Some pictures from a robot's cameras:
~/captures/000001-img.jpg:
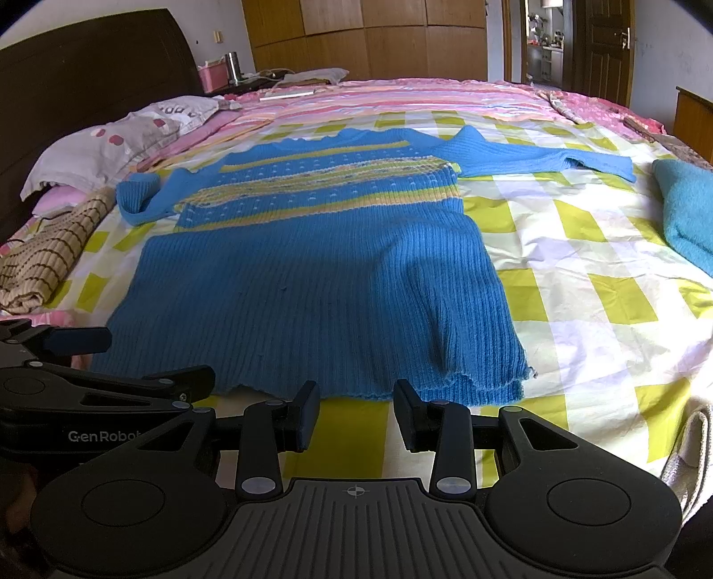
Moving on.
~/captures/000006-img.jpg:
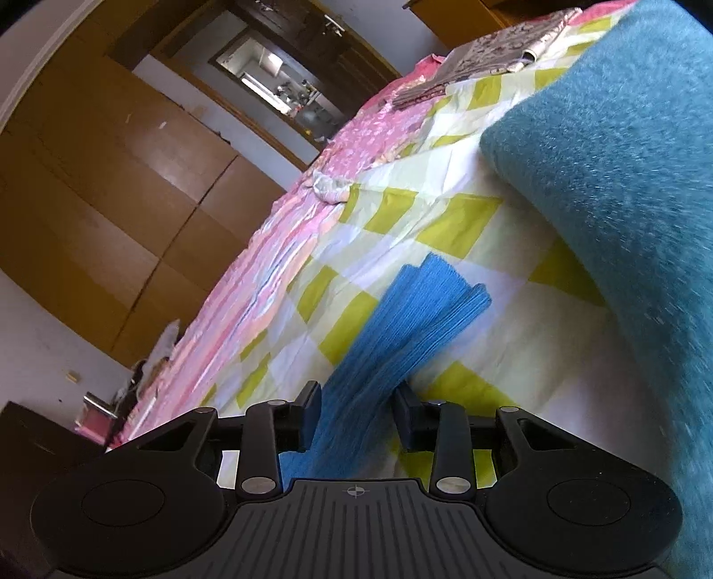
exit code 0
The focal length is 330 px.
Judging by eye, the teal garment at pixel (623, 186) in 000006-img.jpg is 71 millimetres from the camera.
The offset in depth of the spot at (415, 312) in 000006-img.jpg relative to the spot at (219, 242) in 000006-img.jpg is -1728 millimetres.
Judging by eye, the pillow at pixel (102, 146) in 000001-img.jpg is 468 millimetres from the camera.
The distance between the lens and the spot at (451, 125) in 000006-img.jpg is 347 millimetres.
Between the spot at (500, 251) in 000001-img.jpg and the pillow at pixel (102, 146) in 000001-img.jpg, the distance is 730 millimetres.
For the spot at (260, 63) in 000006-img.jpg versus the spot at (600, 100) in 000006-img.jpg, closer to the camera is the spot at (600, 100) in 000006-img.jpg.
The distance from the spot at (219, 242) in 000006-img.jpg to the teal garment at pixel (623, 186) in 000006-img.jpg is 2081 millimetres.
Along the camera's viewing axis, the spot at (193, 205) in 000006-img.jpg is 1774 millimetres out.
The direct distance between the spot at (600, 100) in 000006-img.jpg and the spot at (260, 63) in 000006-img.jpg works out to 4695 millimetres.
